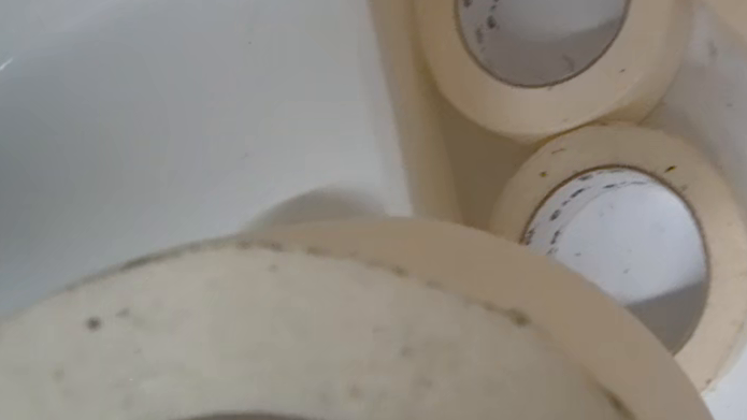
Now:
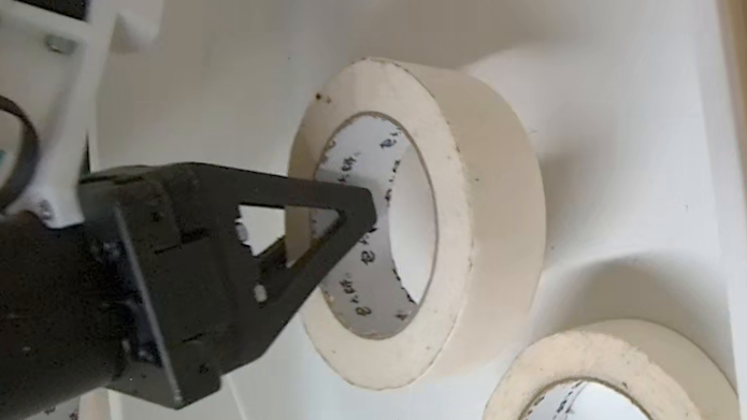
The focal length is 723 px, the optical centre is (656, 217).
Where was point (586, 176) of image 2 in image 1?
hidden
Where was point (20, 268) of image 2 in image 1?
moved
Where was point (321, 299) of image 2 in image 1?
out of view
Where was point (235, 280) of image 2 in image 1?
moved
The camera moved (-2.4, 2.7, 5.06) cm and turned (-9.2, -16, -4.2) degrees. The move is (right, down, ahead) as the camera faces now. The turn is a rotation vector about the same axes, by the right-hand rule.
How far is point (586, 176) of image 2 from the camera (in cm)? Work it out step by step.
Same point in image 1: hidden, so can't triangulate
Estimated depth ≈ 32.2 cm
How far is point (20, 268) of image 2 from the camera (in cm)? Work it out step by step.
Same point in image 1: it moved, so can't triangulate
Estimated depth ≈ 21.6 cm
